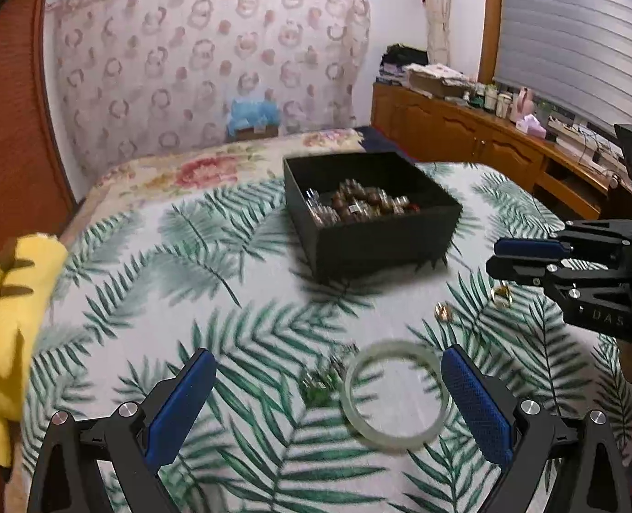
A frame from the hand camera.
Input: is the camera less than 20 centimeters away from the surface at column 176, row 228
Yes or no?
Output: no
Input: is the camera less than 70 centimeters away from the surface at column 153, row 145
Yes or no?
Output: no
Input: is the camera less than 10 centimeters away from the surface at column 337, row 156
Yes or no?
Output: no
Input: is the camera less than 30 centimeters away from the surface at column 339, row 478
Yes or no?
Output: yes
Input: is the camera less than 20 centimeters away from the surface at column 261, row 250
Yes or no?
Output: no
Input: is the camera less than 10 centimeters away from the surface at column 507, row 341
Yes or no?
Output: no
